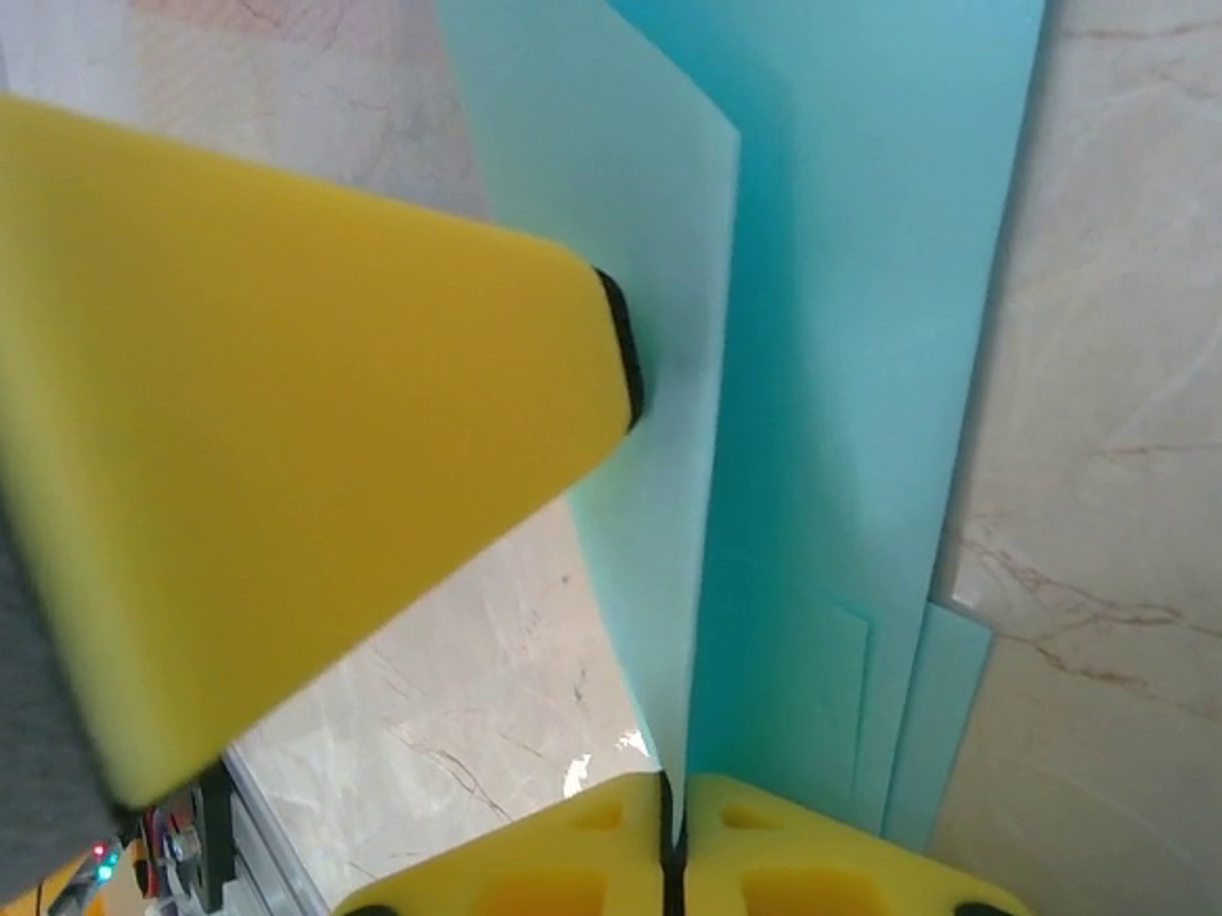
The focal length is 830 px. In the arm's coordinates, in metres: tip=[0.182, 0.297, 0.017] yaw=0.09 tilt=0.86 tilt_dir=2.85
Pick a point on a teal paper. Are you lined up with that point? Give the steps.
Teal paper: at (608, 158)
Spot straight below the gripper: (727, 789)
Offset right in the image ≈ -0.016 m
Offset up in the image ≈ 0.075 m
Image right, in the arm's axes = (cos(yaw), sin(yaw)) = (cos(0.09), sin(0.09)) = (0.996, 0.090)
Image up, in the arm's axes = (-sin(yaw), cos(yaw)) = (-0.090, 0.996)
Move = offset right × image right + offset up × image up = -0.016 × (0.996, 0.090) + 0.075 × (-0.090, 0.996) = (-0.023, 0.073) m
New position = tip + move = (0.182, 0.297) + (-0.023, 0.073) = (0.159, 0.370) m
Length of the move = √((-0.023)² + 0.073²) = 0.077 m
Lined up (within 0.02 m)? 0.077 ≥ 0.02, so no
